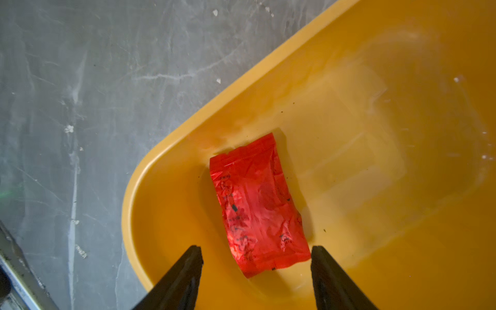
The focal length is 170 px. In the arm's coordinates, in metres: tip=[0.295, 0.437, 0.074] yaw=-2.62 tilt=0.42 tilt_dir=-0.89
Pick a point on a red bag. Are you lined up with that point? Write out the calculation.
Red bag: pixel (260, 215)
Where the gripper would land: (256, 230)
Offset right in the image ≈ 0.002 m
Offset up in the image ≈ 0.010 m
Image right, in the arm's axes = (cos(yaw), sin(yaw)) = (cos(-2.62), sin(-2.62)) = (-0.867, -0.498)
Image up, in the arm's axes = (-sin(yaw), cos(yaw)) = (0.498, -0.867)
Move = offset right · image right + offset up · image up = 0.002 · (-0.867, -0.498) + 0.010 · (0.498, -0.867) = (0.003, -0.010) m
Goal = tip + move = (0.295, 0.437) + (0.003, -0.010) = (0.298, 0.427) m
Length of the move = √(0.003² + (-0.010)²) = 0.010 m
Lined up (within 0.02 m)? 0.010 < 0.02, so yes
